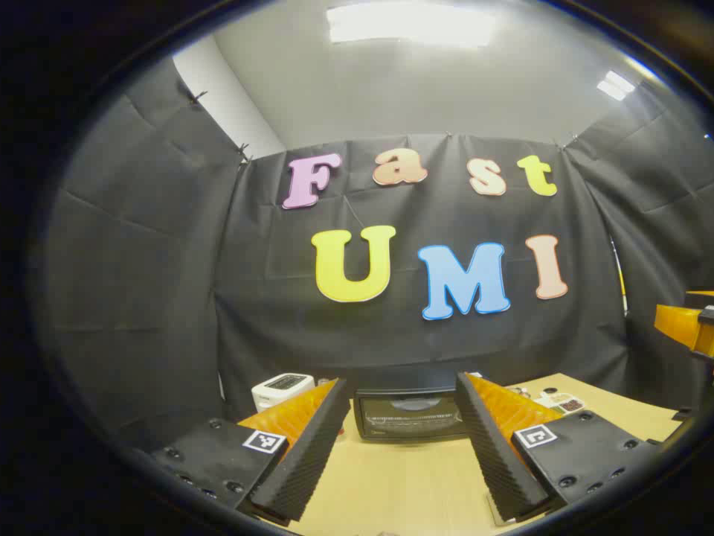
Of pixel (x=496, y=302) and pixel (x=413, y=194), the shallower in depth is pixel (x=496, y=302).
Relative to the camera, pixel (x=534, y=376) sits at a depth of 70.7 centimeters.
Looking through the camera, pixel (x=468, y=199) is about 94.9 centimeters away.
